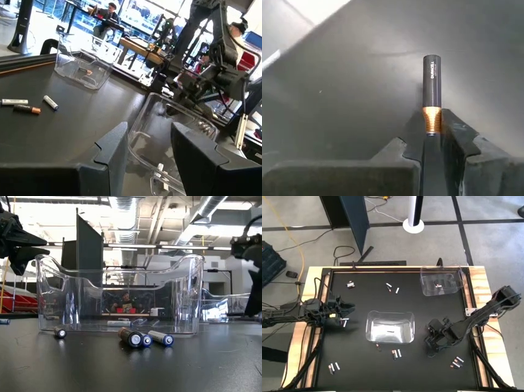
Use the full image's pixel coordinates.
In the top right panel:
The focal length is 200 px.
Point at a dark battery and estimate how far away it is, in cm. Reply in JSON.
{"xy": [432, 88], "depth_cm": 9.8}
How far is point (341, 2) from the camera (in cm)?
15.8
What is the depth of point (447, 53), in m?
0.15
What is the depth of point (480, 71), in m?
0.15
